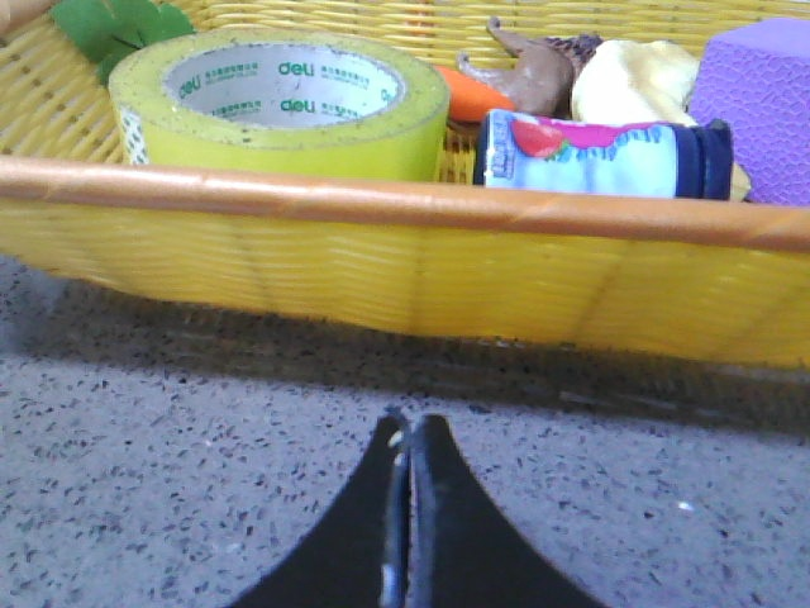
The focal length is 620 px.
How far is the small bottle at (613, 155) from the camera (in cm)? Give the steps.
Actual size ≈ 8.1 cm
Edges: (477, 149), (733, 161)
Size in the image = √((733 − 477)² + (161 − 149)²) = 256 px
Depth = focal length × actual size ÷ size in the image = 620 × 8.1 ÷ 256 = 19.6 cm
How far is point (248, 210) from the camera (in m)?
0.130
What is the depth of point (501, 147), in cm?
20.0
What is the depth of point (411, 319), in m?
0.175
